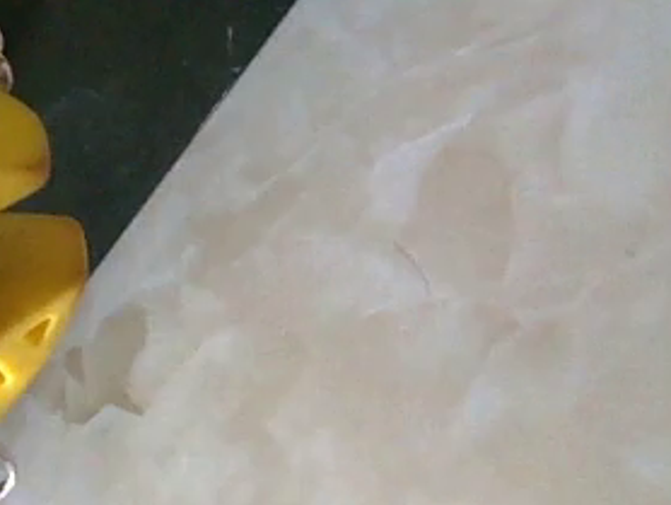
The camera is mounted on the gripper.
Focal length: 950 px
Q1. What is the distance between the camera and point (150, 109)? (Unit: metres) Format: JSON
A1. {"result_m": 0.206}

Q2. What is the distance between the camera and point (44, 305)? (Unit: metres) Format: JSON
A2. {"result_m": 0.156}

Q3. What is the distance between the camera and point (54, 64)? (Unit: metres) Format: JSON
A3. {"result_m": 0.191}

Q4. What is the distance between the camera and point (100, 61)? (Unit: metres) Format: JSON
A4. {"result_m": 0.193}

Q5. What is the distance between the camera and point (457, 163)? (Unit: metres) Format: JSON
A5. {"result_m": 0.150}

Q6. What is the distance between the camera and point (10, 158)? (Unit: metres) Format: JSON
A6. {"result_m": 0.130}

